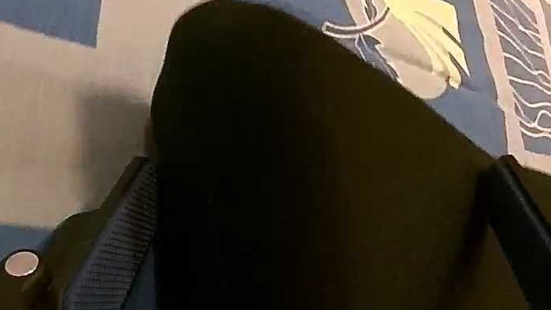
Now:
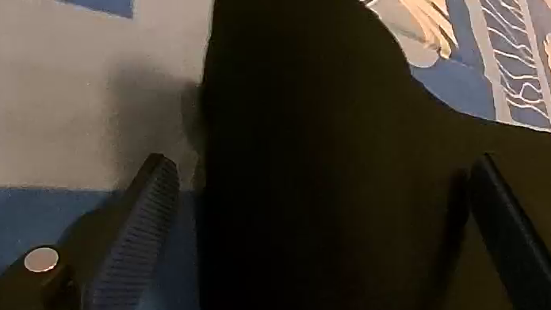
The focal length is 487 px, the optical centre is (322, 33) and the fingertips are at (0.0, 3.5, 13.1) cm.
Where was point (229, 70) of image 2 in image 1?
[189, 104]
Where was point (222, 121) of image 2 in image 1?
[180, 151]
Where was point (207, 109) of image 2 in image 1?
[159, 143]
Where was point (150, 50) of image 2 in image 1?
[110, 79]
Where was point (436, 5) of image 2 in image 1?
[447, 30]
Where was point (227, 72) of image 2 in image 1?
[187, 106]
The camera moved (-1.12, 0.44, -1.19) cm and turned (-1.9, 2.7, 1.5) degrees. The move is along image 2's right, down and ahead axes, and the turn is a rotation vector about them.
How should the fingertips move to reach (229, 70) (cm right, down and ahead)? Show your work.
Match in image 1: (189, 104)
Lens distortion: small
Corrected for the turn = (189, 104) rotated by (1.9, -2.7, -1.5) degrees = (166, 92)
Disparity in x = 166 - 229 = -63 px
Pixels from centre = 166 - 322 = -156 px
Depth = (focal length × move right - pixels from centre × move ahead) / disparity = (487 × (-1.12) - (-156) × (-1.19)) / (-63) = (-545.44 - 185.64) / (-63) = -731.08 / (-63) = 11.6 cm
Right of the camera = (x - centre x) × depth / focal length = (229 - 322) × 11.6 / 487 = -2.2 cm
Down from the camera = (y - centre y) × depth / focal length = (70 - 33) × 11.6 / 487 = 0.9 cm
From the fingertips = (right, down, depth) - fingertips = (-2.2, 0.9, 11.6) - (0.0, 3.5, 13.1) = (-2.2, -2.6, -1.5) cm
Between the fingers? no
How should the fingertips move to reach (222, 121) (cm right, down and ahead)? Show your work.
Match in image 1: (180, 151)
Lens distortion: small
Corrected for the turn = (180, 151) rotated by (1.9, -2.7, -1.5) degrees = (159, 140)
Disparity in x = 159 - 222 = -63 px
Pixels from centre = 159 - 322 = -163 px
Depth = (focal length × move right - pixels from centre × move ahead) / disparity = (487 × (-1.12) - (-163) × (-1.19)) / (-63) = (-545.44 - 193.97) / (-63) = -739.41 / (-63) = 11.7 cm
Right of the camera = (x - centre x) × depth / focal length = (222 - 322) × 11.7 / 487 = -2.4 cm
Down from the camera = (y - centre y) × depth / focal length = (121 - 33) × 11.7 / 487 = 2.1 cm
From the fingertips = (right, down, depth) - fingertips = (-2.4, 2.1, 11.7) - (0.0, 3.5, 13.1) = (-2.4, -1.4, -1.4) cm
Between the fingers? maybe
